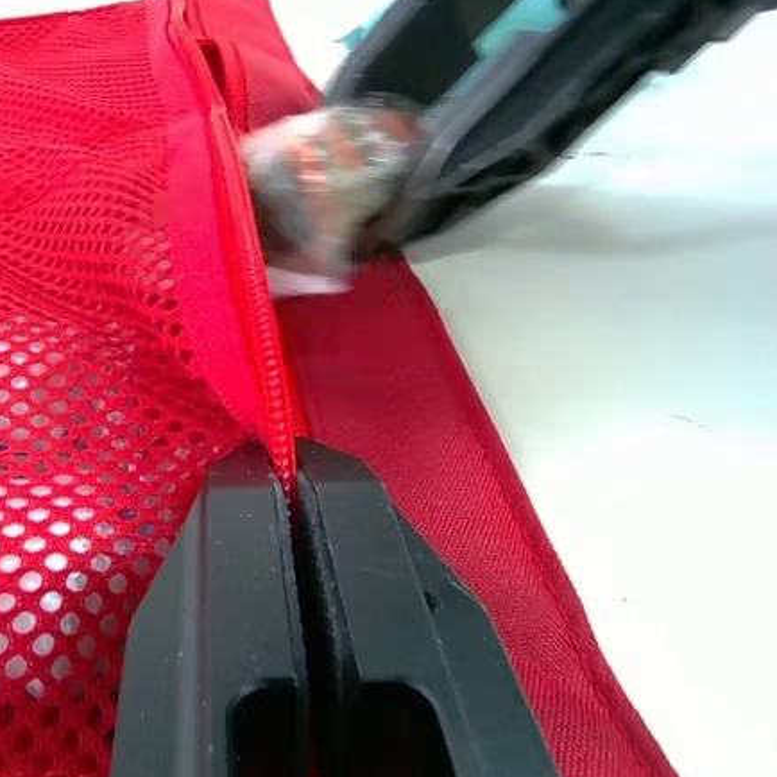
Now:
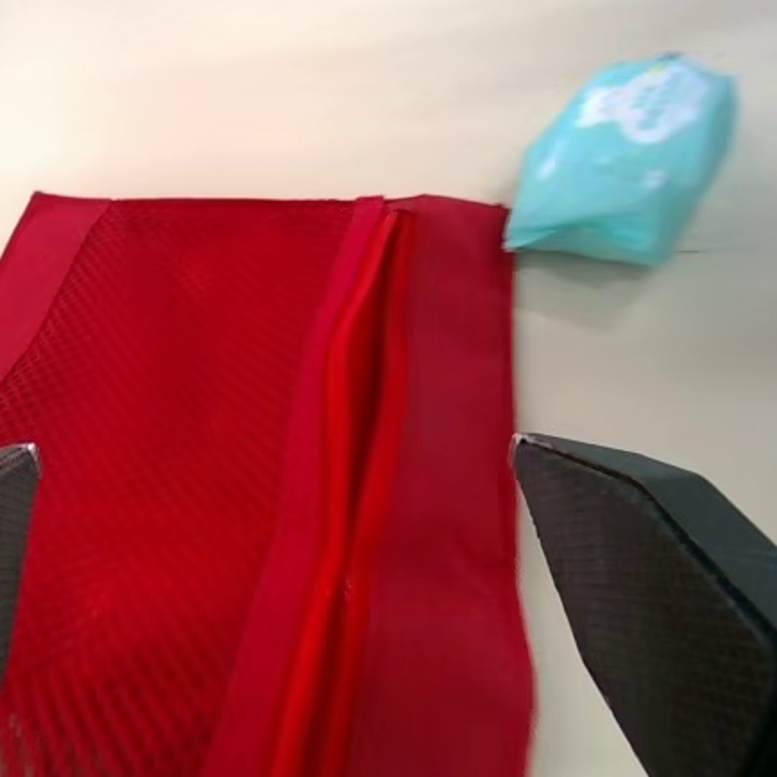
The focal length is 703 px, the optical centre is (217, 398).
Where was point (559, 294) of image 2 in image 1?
hidden
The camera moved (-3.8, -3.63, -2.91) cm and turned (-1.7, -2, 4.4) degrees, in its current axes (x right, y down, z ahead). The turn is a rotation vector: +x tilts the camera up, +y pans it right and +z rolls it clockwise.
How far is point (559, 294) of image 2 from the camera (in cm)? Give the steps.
Match in image 1: hidden, so can't triangulate
Estimated depth ≈ 19.6 cm
